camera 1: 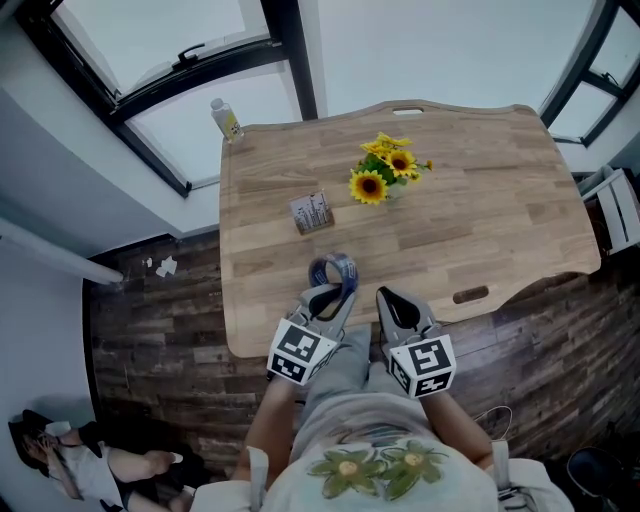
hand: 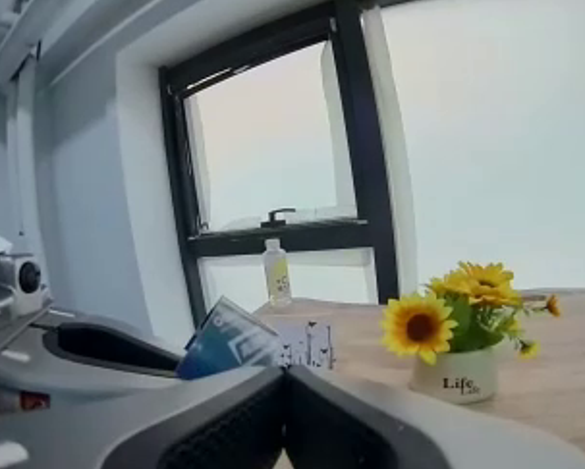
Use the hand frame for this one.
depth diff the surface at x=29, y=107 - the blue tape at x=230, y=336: 0.984 m
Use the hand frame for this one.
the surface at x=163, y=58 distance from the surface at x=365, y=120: 0.969 m
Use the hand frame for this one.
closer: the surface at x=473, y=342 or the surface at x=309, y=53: the surface at x=473, y=342
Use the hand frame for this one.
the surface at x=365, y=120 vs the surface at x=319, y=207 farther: the surface at x=319, y=207
